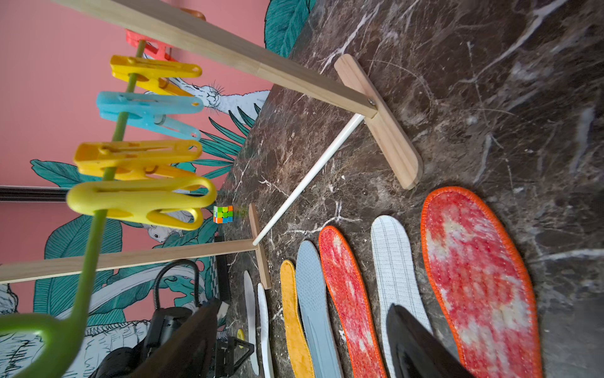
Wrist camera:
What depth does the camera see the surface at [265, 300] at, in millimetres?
537 millimetres
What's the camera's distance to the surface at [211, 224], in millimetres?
987 millimetres
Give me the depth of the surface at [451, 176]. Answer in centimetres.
21.5 centimetres
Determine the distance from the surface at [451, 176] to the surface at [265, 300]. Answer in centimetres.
48.2 centimetres
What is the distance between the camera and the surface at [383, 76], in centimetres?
28.4 centimetres
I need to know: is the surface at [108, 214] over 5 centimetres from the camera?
yes
